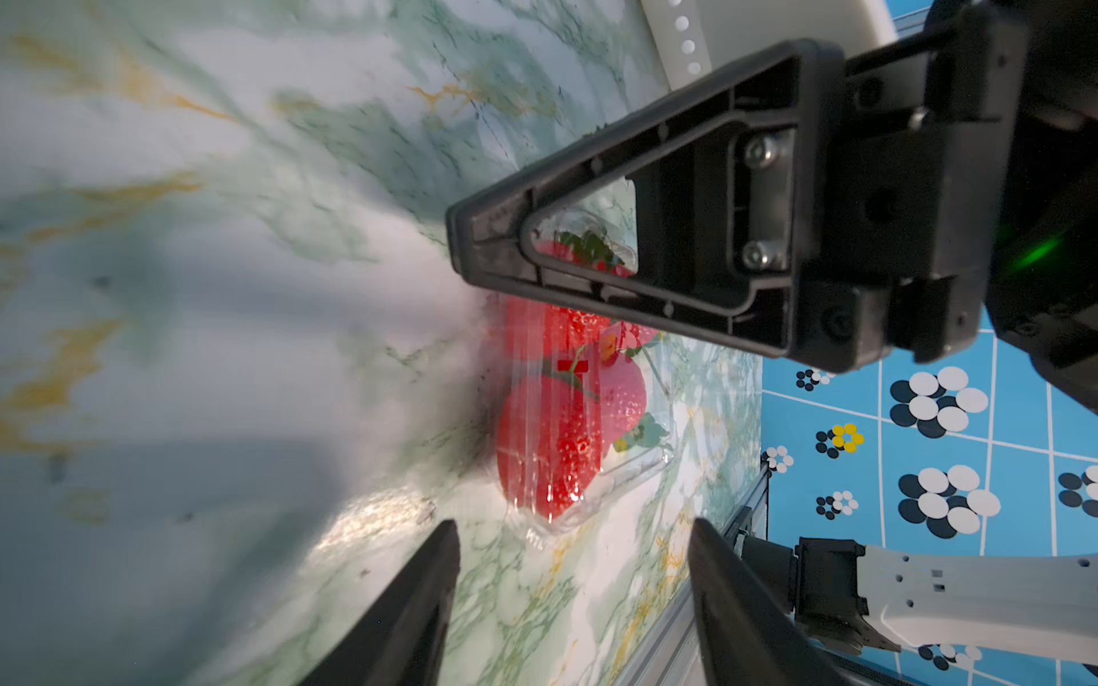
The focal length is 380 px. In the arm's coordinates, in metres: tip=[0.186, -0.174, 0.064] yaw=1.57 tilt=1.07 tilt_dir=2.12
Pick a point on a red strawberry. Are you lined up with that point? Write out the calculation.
Red strawberry: at (551, 446)
Going straight down, the gripper lands at: (432, 492)
Gap right in the picture ≈ 0.023 m
Gap up in the picture ≈ 0.013 m
Picture right, in the arm's axes = (cos(yaw), sin(yaw)) = (cos(1.57), sin(1.57)) = (0.001, 1.000)
Picture up, in the arm's axes = (-sin(yaw), cos(yaw)) = (-1.000, 0.001)
Move = gap right * picture right + gap up * picture up = 0.023 * (0.001, 1.000) + 0.013 * (-1.000, 0.001) = (-0.013, 0.023) m
New position = tip + move = (0.186, -0.174) + (-0.013, 0.023) = (0.173, -0.151) m
Distance to move = sqrt((-0.013)^2 + 0.023^2) = 0.026 m
Lined up (within 0.02 m)? 0.026 >= 0.02, so no
